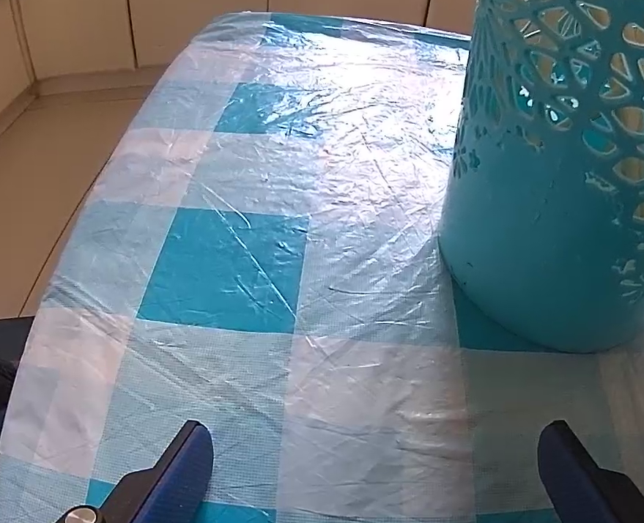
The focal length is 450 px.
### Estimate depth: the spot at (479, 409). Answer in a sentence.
The z-distance from the camera to the spot at (479, 409) is 12.8 cm.

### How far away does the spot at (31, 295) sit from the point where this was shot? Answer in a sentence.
From the viewpoint of this photo, the spot at (31, 295) is 68.2 cm away.

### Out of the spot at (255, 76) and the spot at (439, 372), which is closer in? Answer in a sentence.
Of the spot at (255, 76) and the spot at (439, 372), the lower depth value goes to the spot at (439, 372).

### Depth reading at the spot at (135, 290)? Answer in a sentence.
From the viewpoint of this photo, the spot at (135, 290) is 15.3 cm away.

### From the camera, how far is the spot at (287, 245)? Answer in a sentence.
From the look of it, the spot at (287, 245) is 17.1 cm from the camera.

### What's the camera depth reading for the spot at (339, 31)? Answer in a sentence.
The depth of the spot at (339, 31) is 31.1 cm.

